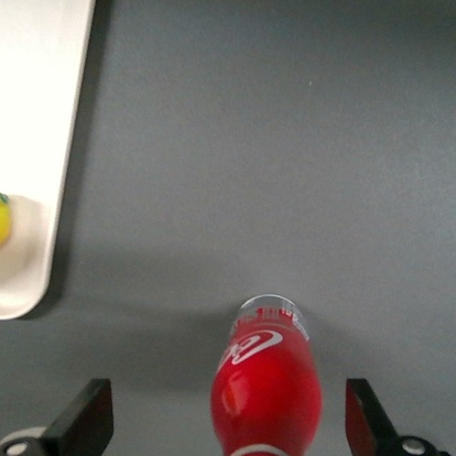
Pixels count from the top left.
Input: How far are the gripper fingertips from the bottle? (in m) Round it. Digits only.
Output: 0.02
